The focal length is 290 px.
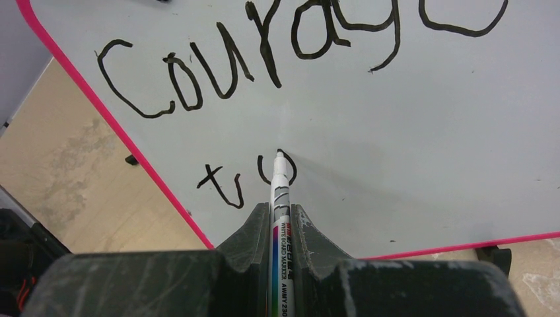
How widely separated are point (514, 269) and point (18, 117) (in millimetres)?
736

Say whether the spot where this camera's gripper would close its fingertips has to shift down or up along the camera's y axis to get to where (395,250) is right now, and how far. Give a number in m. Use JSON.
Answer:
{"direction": "down", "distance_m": 0.052}

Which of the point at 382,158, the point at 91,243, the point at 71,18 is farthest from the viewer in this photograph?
the point at 91,243

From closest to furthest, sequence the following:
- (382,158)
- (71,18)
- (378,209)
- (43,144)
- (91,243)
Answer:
(71,18) → (382,158) → (378,209) → (91,243) → (43,144)

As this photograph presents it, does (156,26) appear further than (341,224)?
No

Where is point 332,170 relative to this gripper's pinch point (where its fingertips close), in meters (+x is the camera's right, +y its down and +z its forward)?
(0.035, -0.020, 0.053)

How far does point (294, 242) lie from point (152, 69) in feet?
0.427

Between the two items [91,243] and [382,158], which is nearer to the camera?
[382,158]

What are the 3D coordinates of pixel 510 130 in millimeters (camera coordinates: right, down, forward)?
(138, -20, 174)

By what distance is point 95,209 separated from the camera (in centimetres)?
39.7

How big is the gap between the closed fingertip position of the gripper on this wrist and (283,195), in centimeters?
1.2

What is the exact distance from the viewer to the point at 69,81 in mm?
485

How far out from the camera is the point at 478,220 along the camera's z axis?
8.89 inches

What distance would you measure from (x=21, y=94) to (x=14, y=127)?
8.4cm

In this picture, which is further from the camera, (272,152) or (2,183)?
(2,183)

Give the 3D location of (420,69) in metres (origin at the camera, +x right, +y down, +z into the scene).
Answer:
(0.073, -0.050, 0.154)

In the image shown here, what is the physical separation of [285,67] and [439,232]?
0.187 metres

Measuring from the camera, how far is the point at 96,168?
41.4 cm

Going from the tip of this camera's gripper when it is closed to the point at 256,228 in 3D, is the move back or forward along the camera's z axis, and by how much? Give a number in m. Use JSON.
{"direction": "back", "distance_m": 0.049}

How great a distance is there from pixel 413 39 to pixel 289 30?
6.3 cm

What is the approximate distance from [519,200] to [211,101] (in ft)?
0.755

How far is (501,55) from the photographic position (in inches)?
5.79

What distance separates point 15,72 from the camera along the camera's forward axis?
1.712 feet

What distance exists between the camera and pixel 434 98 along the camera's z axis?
0.538 feet

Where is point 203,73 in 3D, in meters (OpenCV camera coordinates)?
(-0.046, -0.050, 0.161)

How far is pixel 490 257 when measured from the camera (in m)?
0.233

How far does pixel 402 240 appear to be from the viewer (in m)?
0.246
